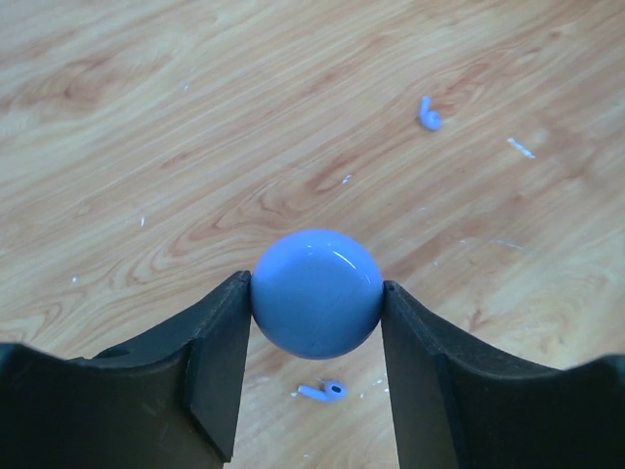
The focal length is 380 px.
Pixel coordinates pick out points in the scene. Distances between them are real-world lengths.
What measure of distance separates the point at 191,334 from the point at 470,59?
370 millimetres

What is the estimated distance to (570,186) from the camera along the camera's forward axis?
0.321m

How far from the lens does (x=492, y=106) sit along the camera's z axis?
34.1cm

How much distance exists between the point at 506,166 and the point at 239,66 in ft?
0.821

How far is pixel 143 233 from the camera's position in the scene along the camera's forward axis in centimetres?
29.6

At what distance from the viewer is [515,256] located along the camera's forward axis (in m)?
0.301

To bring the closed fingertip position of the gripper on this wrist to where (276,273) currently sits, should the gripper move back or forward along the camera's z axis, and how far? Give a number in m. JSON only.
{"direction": "back", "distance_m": 0.020}

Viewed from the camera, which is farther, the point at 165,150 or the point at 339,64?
the point at 339,64

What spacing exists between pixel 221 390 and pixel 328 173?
236 millimetres

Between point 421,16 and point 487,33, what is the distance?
0.066 meters

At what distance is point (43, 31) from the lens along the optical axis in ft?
1.133

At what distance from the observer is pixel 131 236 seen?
29.5cm

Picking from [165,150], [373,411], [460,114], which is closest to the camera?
[373,411]

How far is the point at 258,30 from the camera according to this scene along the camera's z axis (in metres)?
0.354

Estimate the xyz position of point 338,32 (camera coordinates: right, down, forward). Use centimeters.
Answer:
(1.9, -19.3, 35.7)

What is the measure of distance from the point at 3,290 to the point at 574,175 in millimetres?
465

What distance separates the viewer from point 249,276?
144 millimetres

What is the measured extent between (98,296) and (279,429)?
0.539ft

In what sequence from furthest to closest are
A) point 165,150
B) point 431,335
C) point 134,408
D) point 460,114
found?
point 460,114
point 165,150
point 431,335
point 134,408

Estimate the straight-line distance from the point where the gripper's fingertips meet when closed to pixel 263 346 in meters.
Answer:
0.145

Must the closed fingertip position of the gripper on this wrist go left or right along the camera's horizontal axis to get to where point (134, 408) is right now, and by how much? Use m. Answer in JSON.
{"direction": "left", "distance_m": 0.027}

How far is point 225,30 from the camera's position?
35.3cm

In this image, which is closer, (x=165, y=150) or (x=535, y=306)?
(x=535, y=306)

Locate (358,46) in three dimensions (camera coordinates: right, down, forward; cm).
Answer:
(3.8, -17.8, 35.4)

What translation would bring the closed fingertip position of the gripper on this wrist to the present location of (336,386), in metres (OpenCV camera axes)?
(0.013, 0.085, 0.117)

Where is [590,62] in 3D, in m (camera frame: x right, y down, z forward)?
(0.259, -0.167, 0.359)
